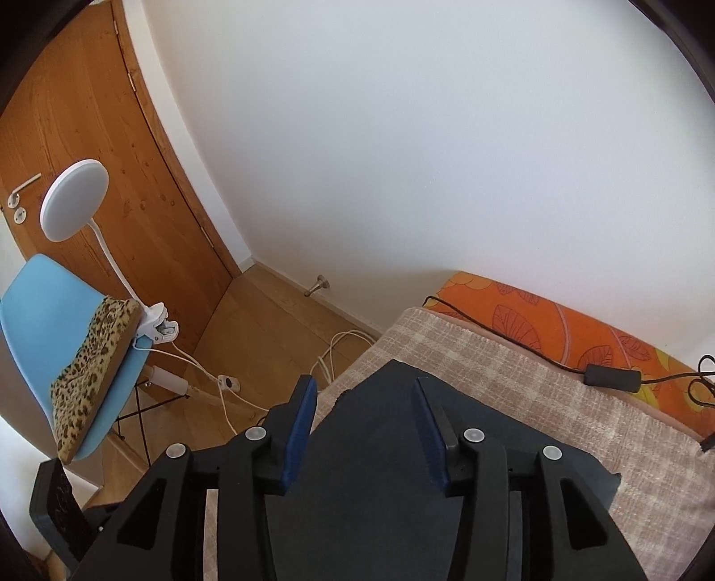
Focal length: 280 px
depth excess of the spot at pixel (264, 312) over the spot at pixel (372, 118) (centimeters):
77.1
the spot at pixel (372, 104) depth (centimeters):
29.0
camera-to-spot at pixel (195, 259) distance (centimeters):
109.6
